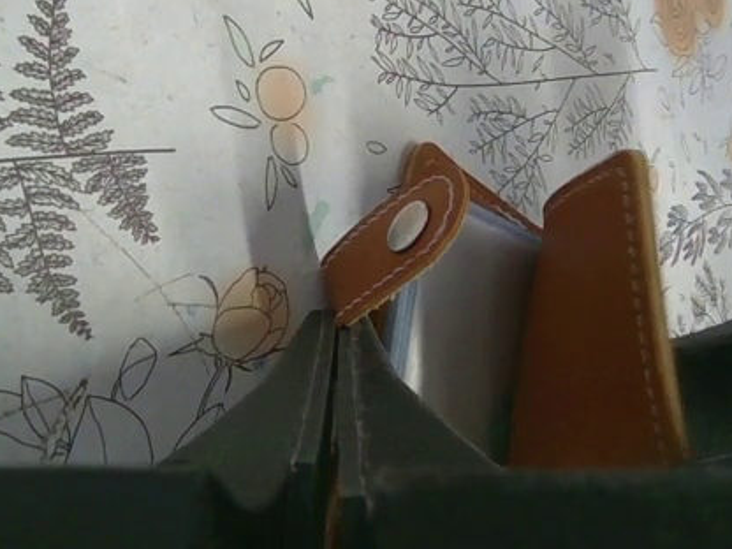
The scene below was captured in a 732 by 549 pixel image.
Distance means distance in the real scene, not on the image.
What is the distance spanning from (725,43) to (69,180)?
1.023 ft

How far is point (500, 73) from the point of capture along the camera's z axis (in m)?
0.203

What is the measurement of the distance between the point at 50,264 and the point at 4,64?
3.0 cm

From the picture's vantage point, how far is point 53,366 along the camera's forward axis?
0.114 m

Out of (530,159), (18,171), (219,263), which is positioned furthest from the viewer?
(530,159)

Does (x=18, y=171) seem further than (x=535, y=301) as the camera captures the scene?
No

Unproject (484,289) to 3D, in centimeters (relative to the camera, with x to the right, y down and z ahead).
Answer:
(2.5, 0.3, 15.9)

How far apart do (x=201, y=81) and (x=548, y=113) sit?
0.395ft

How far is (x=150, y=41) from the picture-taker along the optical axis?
0.413 feet

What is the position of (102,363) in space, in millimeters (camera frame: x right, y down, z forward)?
(-42, 14, 120)

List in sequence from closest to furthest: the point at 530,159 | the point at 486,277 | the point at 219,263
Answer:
the point at 219,263 → the point at 486,277 → the point at 530,159

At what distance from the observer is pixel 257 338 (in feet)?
0.468

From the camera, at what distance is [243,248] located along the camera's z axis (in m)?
0.140

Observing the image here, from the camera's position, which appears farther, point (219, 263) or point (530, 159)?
point (530, 159)

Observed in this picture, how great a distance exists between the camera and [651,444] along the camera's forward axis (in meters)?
0.126

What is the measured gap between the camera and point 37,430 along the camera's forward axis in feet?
0.369

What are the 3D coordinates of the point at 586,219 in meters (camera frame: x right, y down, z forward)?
(0.043, -0.011, 0.148)

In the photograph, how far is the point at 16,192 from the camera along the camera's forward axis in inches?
4.33

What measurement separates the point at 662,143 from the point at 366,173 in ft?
0.528

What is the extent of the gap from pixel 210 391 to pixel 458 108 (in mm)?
97

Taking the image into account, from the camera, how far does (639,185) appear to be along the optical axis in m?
0.134

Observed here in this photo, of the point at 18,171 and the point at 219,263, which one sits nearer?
the point at 18,171
